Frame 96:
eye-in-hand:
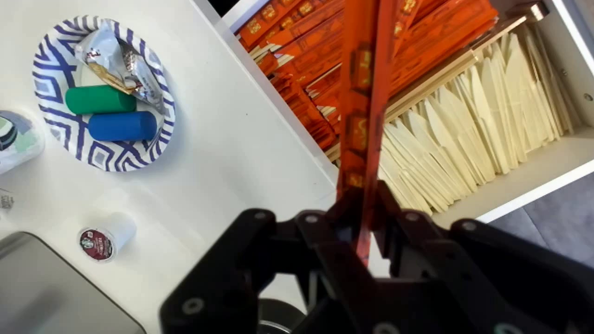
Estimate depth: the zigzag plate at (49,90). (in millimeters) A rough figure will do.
342
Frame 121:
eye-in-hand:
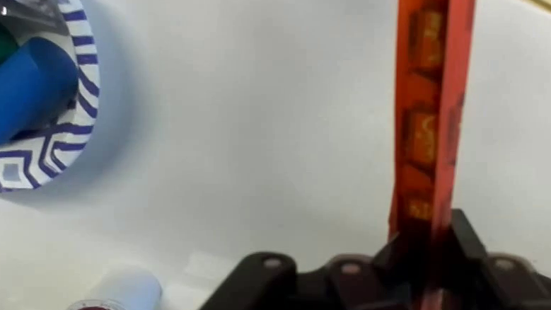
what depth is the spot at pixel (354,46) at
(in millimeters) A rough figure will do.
272
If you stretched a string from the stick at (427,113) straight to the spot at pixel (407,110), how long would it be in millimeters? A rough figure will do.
6
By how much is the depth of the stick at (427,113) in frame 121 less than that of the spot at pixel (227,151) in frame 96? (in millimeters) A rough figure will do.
233
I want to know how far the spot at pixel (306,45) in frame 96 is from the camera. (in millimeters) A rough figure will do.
414
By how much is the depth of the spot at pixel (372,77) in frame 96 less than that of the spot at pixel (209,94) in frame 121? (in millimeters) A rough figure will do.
164
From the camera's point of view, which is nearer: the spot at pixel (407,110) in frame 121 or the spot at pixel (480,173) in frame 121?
spot at pixel (407,110) in frame 121
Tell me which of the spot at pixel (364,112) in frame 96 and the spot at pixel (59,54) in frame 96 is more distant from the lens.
spot at pixel (59,54) in frame 96
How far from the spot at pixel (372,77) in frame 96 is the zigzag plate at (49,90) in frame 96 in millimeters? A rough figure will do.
352
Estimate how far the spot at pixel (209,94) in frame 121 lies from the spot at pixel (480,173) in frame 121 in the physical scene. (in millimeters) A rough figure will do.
159
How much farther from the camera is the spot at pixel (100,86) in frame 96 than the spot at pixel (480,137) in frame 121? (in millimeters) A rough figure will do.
62
